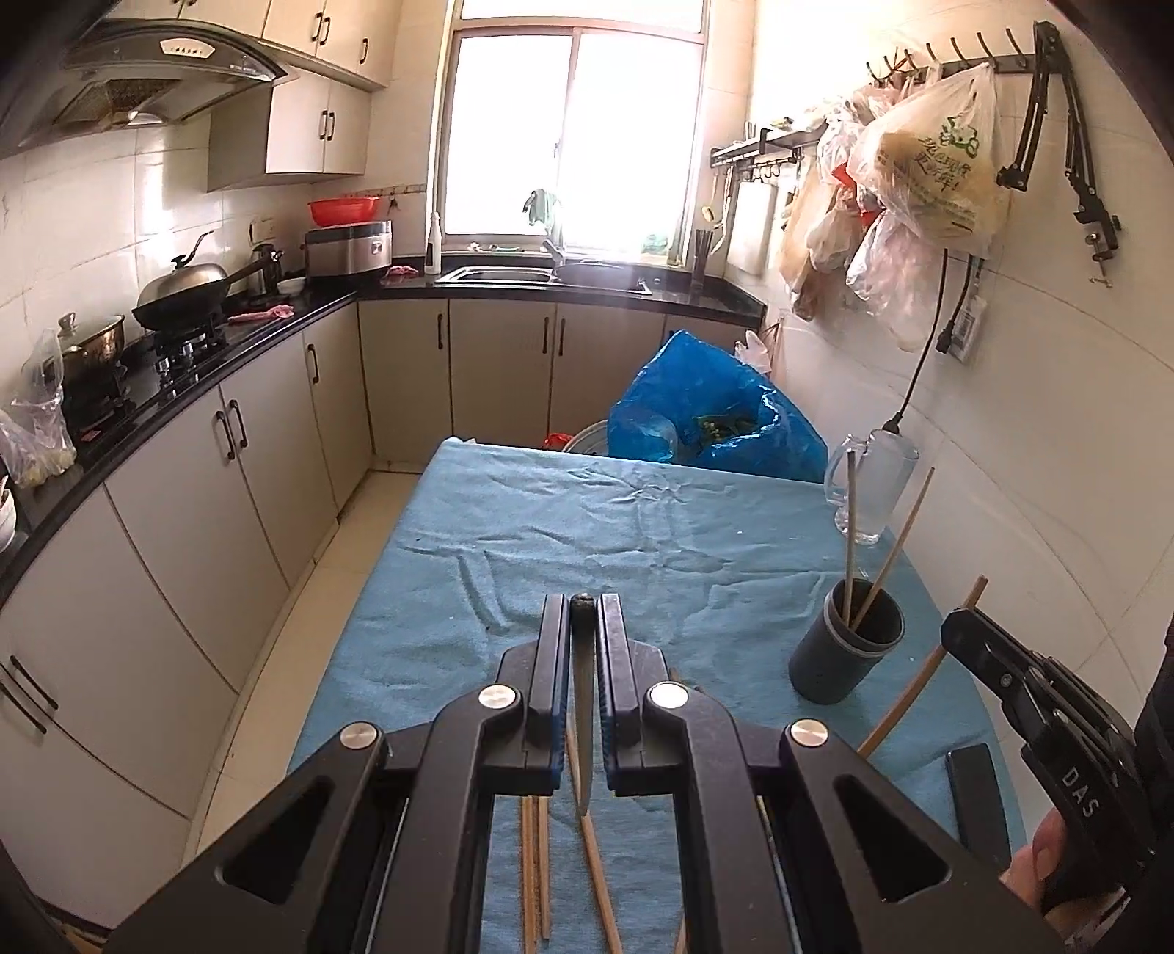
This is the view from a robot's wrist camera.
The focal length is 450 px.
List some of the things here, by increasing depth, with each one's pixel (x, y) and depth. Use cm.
dark gray cup: [830, 660], 32.7 cm
clear glass pitcher: [886, 461], 50.0 cm
white plastic bag: [897, 273], 59.0 cm
blue plastic bag: [695, 403], 90.4 cm
white plastic bag: [753, 353], 123.4 cm
silver rice cooker: [367, 246], 125.6 cm
red plastic basin: [335, 212], 138.2 cm
stainless steel sink: [480, 275], 156.8 cm

